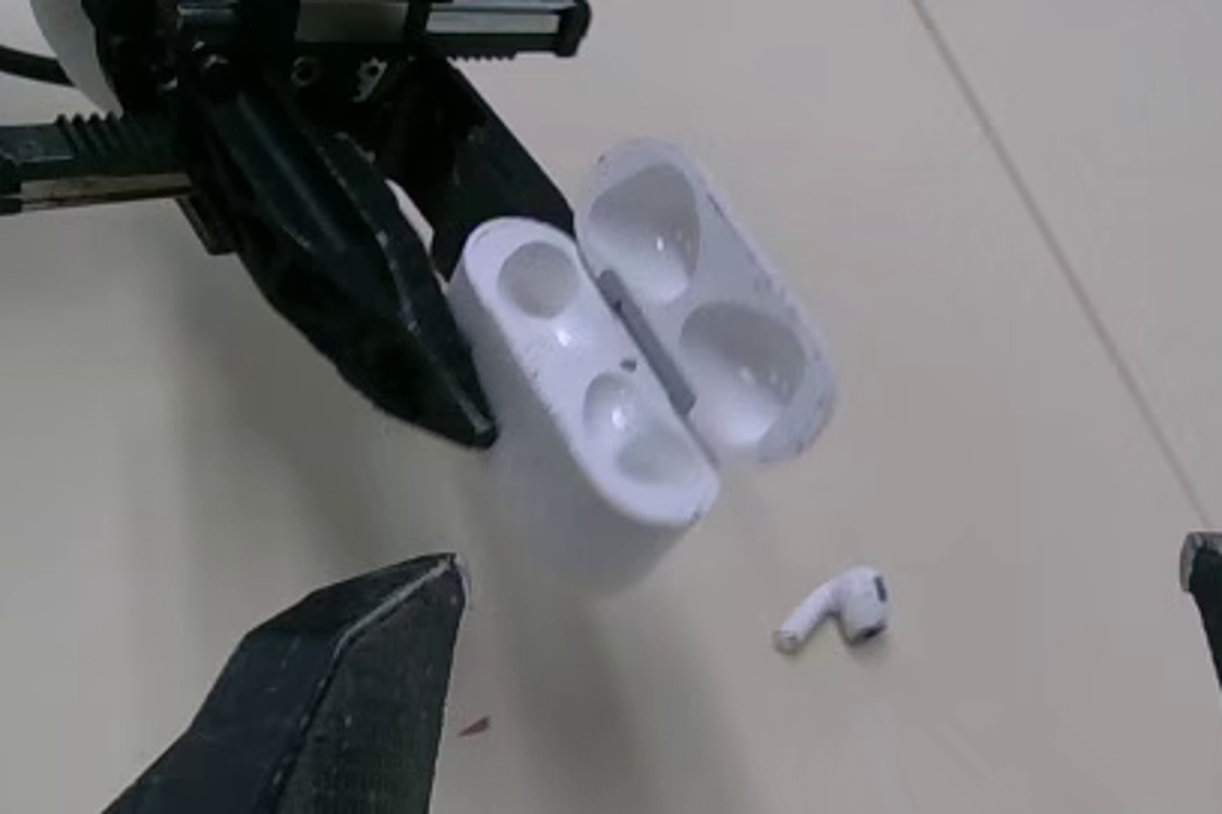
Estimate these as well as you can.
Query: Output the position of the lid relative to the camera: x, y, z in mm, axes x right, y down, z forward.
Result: (-2, -17, 162)
